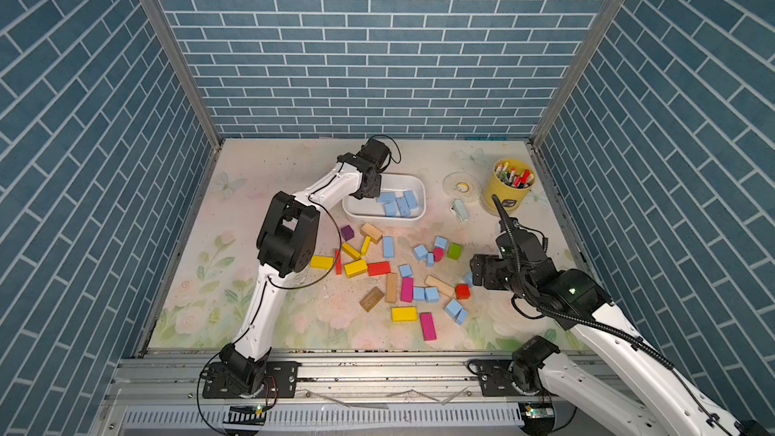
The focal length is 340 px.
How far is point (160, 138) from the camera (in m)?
0.94
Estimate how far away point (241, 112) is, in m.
1.18
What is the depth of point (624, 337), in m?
0.47
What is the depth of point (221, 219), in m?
1.04
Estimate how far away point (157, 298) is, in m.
0.92
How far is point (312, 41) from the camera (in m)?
0.97
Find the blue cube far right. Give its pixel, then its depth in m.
(391, 209), 1.029 m
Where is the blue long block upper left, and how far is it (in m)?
(411, 202), 1.054 m
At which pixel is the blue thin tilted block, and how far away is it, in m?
(404, 210), 1.031 m
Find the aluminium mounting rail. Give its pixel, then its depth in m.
(137, 379), 0.767 m
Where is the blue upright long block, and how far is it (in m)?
(387, 241), 0.967 m
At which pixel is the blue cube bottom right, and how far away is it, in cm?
(453, 308), 83.2 cm
